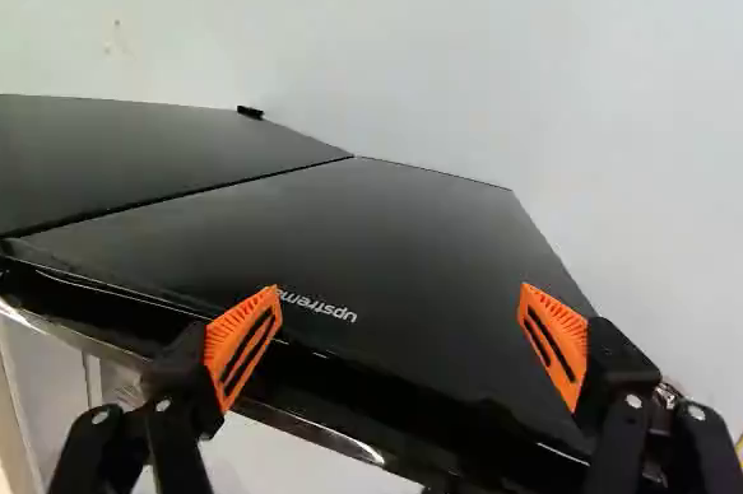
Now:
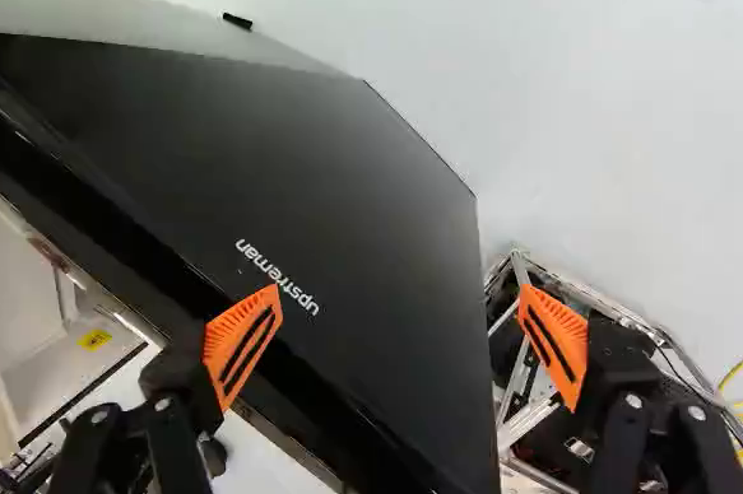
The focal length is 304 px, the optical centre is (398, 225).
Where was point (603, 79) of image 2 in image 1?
[581, 149]
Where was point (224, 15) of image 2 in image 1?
[239, 108]
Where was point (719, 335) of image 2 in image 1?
[733, 386]
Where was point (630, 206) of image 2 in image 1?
[623, 263]
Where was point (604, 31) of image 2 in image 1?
[577, 107]
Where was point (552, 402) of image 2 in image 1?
hidden
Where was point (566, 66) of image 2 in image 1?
[545, 139]
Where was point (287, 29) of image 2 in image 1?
[293, 117]
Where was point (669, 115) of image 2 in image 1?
[649, 177]
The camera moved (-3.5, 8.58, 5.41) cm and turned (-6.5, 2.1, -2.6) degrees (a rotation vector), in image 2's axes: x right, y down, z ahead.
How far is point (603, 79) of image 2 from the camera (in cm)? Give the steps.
Same point in image 1: (581, 149)
Lens distortion: small
Without the rotation = (581, 149) rotated by (6.5, -2.1, 2.6) degrees = (576, 122)
Disparity in y = 122 - 79 = 43 px
Pixels from centre = 122 - 225 = -103 px
Depth = (focal length * move down - pixels from centre * move ahead) / disparity = (304 * 8.58 - (-103) * 5.41) / 43 = (2608.32 - (-557.23)) / 43 = 3165.55 / 43 = 73.6 cm
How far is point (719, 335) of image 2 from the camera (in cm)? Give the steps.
Same point in image 1: (733, 386)
Lens distortion: too large to triangulate
Estimated depth: about 89.0 cm
